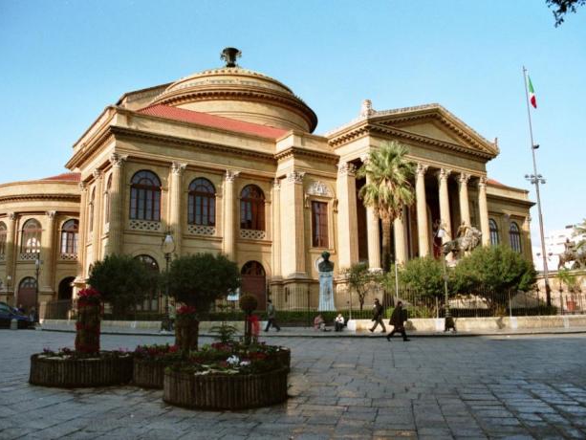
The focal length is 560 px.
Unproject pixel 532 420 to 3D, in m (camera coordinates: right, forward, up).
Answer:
(2.52, 5.99, -2.11)

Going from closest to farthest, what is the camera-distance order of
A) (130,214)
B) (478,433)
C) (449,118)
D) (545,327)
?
(478,433)
(545,327)
(130,214)
(449,118)

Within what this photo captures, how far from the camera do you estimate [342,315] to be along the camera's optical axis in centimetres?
2863

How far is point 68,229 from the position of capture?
4285cm

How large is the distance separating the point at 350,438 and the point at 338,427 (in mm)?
473

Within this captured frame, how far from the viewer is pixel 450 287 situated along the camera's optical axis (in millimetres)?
27708

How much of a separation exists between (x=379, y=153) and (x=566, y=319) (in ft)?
43.3

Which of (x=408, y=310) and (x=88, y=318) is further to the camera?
(x=408, y=310)

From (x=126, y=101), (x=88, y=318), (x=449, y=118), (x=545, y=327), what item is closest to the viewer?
(x=88, y=318)

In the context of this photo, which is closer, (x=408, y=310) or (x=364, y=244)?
(x=408, y=310)

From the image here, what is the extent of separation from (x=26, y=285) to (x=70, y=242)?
4.52 metres

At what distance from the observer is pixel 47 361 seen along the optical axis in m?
8.26

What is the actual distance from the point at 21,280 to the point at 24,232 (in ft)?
11.9

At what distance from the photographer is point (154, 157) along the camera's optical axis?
110 ft

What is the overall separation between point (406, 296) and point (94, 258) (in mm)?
18986

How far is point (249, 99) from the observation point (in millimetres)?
44933

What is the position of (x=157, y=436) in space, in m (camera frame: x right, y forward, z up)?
(-1.29, 5.34, -2.06)

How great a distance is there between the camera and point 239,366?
284 inches

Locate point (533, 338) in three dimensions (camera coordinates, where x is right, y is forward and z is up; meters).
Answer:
(8.35, 19.77, -4.09)

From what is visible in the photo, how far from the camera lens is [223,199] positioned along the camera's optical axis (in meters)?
36.1

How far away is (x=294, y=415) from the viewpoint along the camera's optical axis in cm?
636

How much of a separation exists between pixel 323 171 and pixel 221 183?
6.91m

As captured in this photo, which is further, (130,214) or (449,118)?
(449,118)
